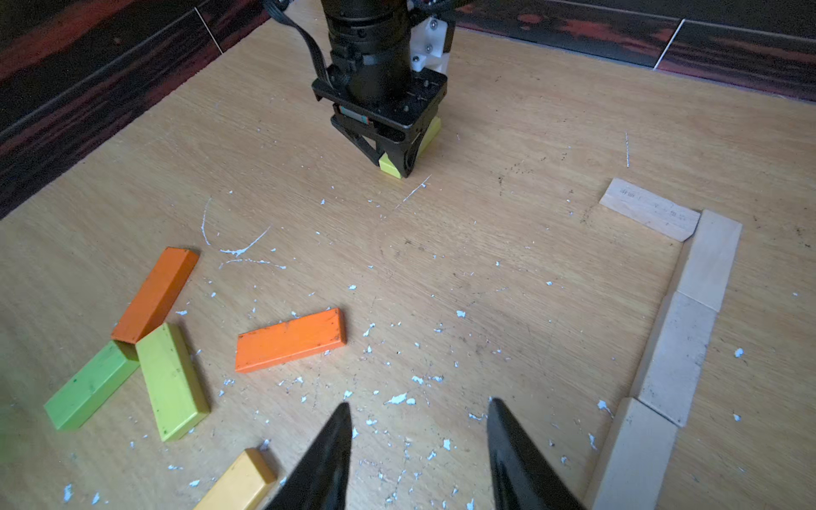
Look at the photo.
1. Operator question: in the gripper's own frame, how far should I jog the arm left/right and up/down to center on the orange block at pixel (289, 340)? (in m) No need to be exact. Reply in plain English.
To line the gripper up with the orange block at pixel (289, 340) in its own frame, it should move 0.10 m left and 0.08 m down.
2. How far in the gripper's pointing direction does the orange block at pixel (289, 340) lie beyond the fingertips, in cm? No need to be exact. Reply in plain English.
Ignoring sideways offset, the orange block at pixel (289, 340) is ahead of the fingertips along the approach axis by 12 cm.
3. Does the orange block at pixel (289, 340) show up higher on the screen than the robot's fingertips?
Yes.
